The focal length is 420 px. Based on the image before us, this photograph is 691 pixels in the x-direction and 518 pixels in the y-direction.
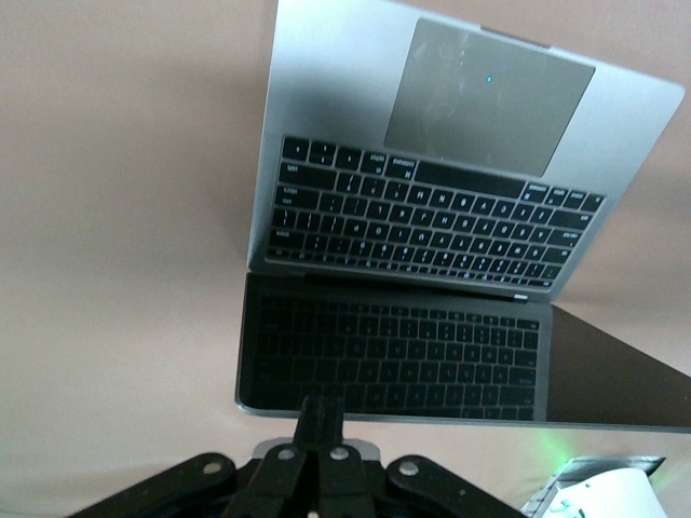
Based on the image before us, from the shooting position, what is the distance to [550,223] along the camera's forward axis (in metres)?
0.362

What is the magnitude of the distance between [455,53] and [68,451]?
0.531 m

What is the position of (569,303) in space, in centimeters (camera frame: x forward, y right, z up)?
(42.9, 22.7, -4.1)

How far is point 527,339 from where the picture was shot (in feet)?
1.128

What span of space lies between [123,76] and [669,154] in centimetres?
41.7

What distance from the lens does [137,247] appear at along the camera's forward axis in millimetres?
322

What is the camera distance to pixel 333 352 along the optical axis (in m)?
0.278

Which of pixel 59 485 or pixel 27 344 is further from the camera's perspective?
pixel 59 485

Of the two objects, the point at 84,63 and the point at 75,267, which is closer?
the point at 84,63

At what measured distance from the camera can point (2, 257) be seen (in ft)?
1.016

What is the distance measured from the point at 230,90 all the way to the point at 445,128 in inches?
5.89

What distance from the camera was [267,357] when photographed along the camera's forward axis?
25.8 cm

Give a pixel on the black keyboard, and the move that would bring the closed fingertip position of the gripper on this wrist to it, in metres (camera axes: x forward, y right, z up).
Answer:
[428,221], offset (0.176, 0.075, 0.096)

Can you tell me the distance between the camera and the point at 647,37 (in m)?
0.289

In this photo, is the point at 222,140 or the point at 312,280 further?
the point at 312,280

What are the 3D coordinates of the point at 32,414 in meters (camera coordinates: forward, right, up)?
(0.406, -0.309, -0.148)

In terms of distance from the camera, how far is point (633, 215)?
1.235 feet

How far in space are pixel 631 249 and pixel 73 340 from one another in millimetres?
520
